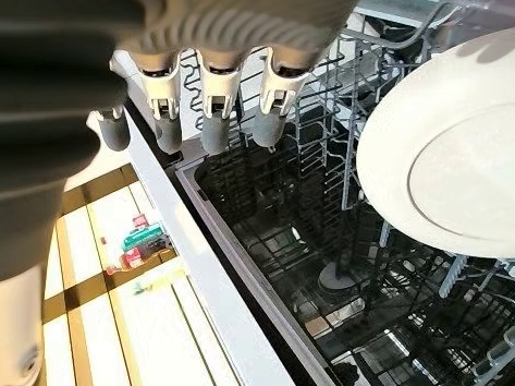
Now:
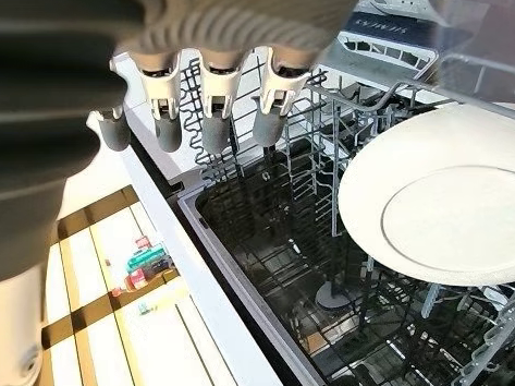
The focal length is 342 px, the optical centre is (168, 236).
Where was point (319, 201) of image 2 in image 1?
[329, 171]
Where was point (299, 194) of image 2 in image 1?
[307, 166]
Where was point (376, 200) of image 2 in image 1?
[404, 151]
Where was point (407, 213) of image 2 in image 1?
[442, 167]
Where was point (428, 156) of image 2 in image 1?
[476, 91]
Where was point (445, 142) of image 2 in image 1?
[499, 72]
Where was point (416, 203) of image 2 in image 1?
[454, 153]
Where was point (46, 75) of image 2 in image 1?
on the gripper
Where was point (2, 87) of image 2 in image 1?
on the gripper
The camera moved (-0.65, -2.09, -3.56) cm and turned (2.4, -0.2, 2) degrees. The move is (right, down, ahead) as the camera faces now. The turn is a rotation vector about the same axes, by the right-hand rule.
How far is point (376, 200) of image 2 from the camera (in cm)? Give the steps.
Same point in image 1: (404, 151)
Lens distortion: small
Corrected for the turn = (404, 151) rotated by (-2.4, 0.2, -2) degrees = (401, 158)
Parallax in y = 158 - 200 = -42 px
Pixels from centre = 158 - 236 = -78 px
Depth = (focal length * move down - pixels from centre * move ahead) / parallax = (342 * (-2.09) - (-78) * (-3.56)) / (-42) = (-714.78 - 277.68) / (-42) = -992.46 / (-42) = 23.6 cm
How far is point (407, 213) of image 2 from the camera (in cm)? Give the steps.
Same point in image 1: (442, 167)
Lens distortion: small
Corrected for the turn = (442, 167) rotated by (-2.4, 0.2, -2) degrees = (439, 172)
Parallax in y = 172 - 213 = -41 px
Pixels from centre = 172 - 236 = -64 px
Depth = (focal length * move down - pixels from centre * move ahead) / parallax = (342 * (-2.09) - (-64) * (-3.56)) / (-41) = (-714.78 - 227.84) / (-41) = -942.62 / (-41) = 23.0 cm
